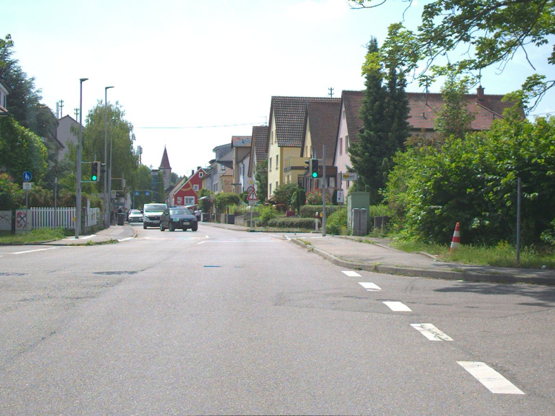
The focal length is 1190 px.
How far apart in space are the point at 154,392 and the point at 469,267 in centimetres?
1422

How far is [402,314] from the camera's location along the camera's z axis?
1528cm

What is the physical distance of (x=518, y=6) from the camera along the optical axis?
23598mm

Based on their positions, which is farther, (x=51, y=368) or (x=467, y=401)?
(x=51, y=368)

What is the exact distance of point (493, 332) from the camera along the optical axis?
1332 cm

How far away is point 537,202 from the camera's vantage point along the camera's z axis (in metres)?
28.2

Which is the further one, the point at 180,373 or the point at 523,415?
the point at 180,373

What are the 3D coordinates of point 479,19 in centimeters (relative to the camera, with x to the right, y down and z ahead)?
(404, -375, 2376)

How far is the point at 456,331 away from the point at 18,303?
240 inches

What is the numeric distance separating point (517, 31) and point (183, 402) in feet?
59.6

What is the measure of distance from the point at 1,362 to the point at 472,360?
427cm

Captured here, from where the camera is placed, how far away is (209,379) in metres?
9.63

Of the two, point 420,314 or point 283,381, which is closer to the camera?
point 283,381

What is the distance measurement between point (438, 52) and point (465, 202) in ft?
18.8

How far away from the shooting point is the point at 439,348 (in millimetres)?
11845

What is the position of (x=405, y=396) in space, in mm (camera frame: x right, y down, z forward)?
(974, 1426, 9053)

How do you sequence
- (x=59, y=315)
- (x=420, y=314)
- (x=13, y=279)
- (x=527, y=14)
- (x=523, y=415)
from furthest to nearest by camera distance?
(x=527, y=14) → (x=13, y=279) → (x=420, y=314) → (x=59, y=315) → (x=523, y=415)

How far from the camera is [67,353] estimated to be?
36.0 ft

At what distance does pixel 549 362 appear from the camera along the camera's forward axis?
11.0m

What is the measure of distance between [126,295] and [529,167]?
47.2 feet

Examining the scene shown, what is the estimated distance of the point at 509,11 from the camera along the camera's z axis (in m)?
24.0

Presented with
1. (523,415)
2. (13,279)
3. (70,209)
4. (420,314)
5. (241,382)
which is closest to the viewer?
(523,415)

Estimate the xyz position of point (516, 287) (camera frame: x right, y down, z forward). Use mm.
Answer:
(3898, 1291, 19442)
